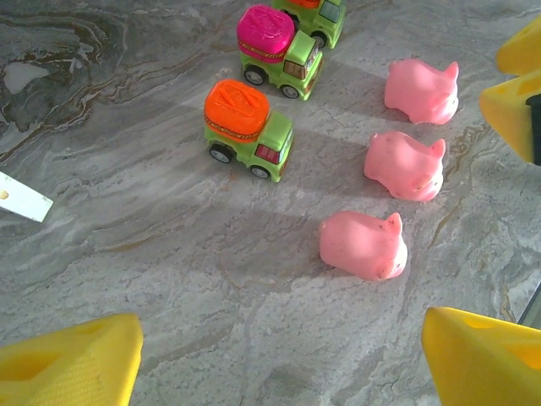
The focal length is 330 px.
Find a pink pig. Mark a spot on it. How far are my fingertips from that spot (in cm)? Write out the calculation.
Where the fingertips would meet: at (279, 328), depth ~ 9.3 cm
Pink pig: at (361, 244), depth ~ 15.5 cm
Forward = object depth - fingertip depth = 15.5 - 9.3 = 6.2 cm
Right of the fingertips ~ 3.9 cm
Down from the fingertips ~ -1.6 cm
Total distance = sqrt(forward**2 + right**2 + down**2) = sqrt(6.2**2 + 3.9**2 + (-1.6)**2) = 7.5 cm
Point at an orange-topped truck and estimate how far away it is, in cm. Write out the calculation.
Position in the image: (247, 131)
Edge pixels: (205, 112), (291, 145)
Size in pixels = sqrt((291 - 205)**2 + (145 - 112)**2) = 92 px
Physical size ~ 4.6 cm
Distance = focal length * physical size / size in pixels = 330 * 4.6 / 92 = 16.5 cm
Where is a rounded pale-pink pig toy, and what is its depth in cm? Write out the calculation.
Position in the image: (408, 167)
Edge pixels: (365, 159), (442, 172)
Size in pixels = sqrt((442 - 365)**2 + (172 - 159)**2) = 78 px
Physical size ~ 4.1 cm
Distance = focal length * physical size / size in pixels = 330 * 4.1 / 78 = 17.3 cm
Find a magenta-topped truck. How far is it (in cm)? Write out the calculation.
Position in the image: (281, 57)
Edge pixels: (237, 36), (321, 67)
Size in pixels = sqrt((321 - 237)**2 + (67 - 36)**2) = 90 px
Physical size ~ 5.0 cm
Distance = focal length * physical size / size in pixels = 330 * 5.0 / 90 = 18.3 cm
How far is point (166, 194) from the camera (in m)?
0.17
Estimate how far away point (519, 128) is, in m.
0.14
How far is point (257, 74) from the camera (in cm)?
19.1
